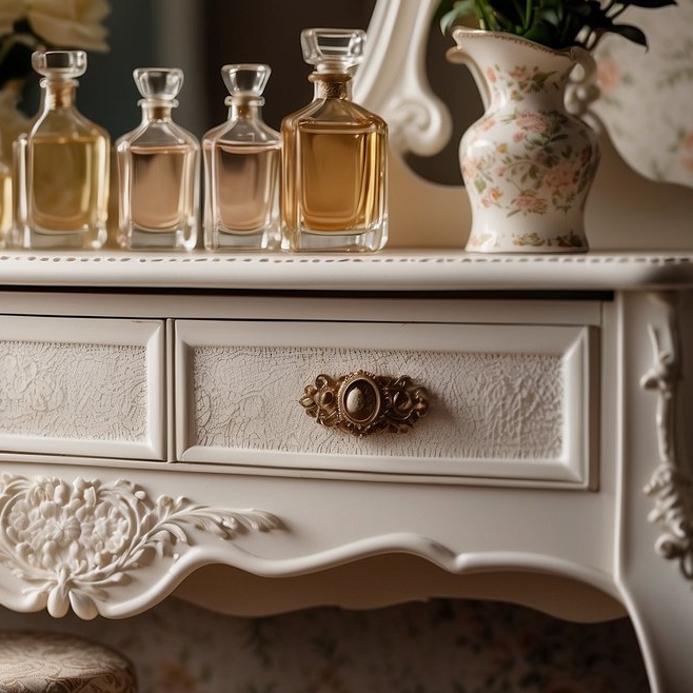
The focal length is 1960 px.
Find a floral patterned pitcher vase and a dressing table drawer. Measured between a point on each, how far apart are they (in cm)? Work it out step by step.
Floral patterned pitcher vase: pixel (527, 144), depth ≈ 153.5 cm
Dressing table drawer: pixel (443, 362), depth ≈ 144.4 cm
Gap across the image ≈ 18.4 cm
Depth gap = 153.5 − 144.4 = 9.1 cm
Distance = √(gap across the image² + depth gap²) = √(18.4² + 9.1²) = 20.5 cm
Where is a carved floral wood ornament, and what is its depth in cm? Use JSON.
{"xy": [77, 531], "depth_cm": 152.4}
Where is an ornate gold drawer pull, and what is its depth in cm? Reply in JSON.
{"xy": [365, 402], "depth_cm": 144.9}
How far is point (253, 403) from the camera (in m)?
1.483
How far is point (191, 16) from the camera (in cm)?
183.9
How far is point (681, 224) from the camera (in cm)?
167.7
